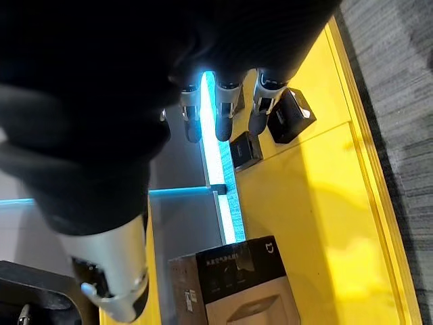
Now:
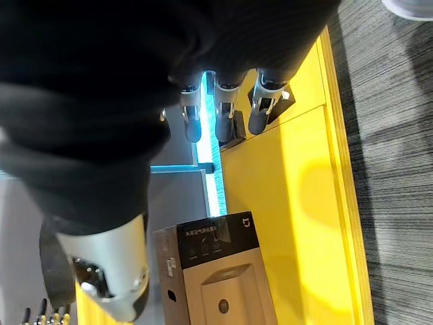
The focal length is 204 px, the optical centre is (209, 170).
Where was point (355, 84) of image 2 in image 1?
[375, 99]
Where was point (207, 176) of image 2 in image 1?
[220, 198]
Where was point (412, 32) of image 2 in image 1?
[431, 45]
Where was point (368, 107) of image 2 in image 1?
[392, 122]
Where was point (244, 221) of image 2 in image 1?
[267, 246]
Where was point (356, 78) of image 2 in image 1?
[375, 94]
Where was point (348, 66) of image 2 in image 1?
[365, 82]
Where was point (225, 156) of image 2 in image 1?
[240, 177]
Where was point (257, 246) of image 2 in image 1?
[284, 274]
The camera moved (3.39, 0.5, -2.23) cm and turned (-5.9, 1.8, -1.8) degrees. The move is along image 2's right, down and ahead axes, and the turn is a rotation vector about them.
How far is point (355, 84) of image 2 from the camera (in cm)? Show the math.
In image 1: (375, 99)
Lens distortion: small
Corrected for the turn = (375, 99) rotated by (5.9, -1.8, 1.8) degrees = (374, 82)
Parallax in x = 374 - 355 = 19 px
Pixels from centre = 374 - 209 = 165 px
Depth = (focal length * move right - pixels from centre * move ahead) / parallax = (204 * 3.39 - 165 * (-2.23)) / 19 = (691.56 - (-367.95)) / 19 = 1059.51 / 19 = 55.8 cm
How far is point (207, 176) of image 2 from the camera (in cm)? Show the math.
In image 1: (220, 198)
Lens distortion: small
Corrected for the turn = (220, 198) rotated by (5.9, -1.8, 1.8) degrees = (213, 177)
Parallax in x = 213 - 207 = 6 px, too small to triangulate
Depth ~ 85.5 cm
